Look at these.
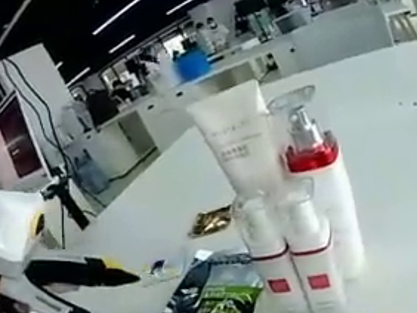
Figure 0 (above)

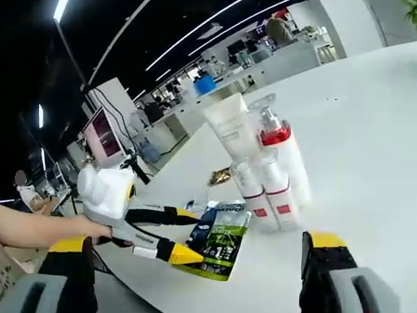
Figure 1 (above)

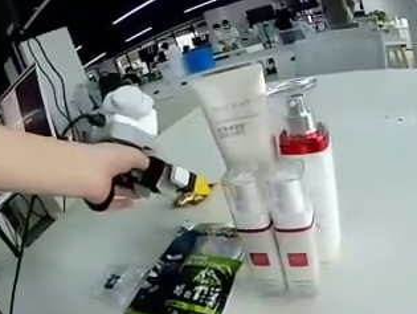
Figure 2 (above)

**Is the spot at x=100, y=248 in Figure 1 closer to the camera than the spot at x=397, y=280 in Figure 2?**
No

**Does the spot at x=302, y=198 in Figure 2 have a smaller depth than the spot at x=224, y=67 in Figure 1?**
Yes

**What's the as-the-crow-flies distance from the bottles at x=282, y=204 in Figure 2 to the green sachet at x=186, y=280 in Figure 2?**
~0.16 m

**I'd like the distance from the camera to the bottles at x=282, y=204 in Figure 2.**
~0.18 m

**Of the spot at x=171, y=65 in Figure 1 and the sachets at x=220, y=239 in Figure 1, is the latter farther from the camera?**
No

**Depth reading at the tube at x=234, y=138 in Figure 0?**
~0.23 m

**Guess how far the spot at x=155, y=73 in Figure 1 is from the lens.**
~4.95 m

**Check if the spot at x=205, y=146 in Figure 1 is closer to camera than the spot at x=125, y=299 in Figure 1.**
No

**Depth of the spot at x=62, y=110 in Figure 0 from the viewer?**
~3.69 m

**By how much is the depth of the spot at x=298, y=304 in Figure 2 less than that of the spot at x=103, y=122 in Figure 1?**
0.46 m

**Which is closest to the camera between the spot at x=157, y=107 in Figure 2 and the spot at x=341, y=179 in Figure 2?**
The spot at x=341, y=179 in Figure 2

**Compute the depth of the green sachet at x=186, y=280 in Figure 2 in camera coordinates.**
~0.28 m

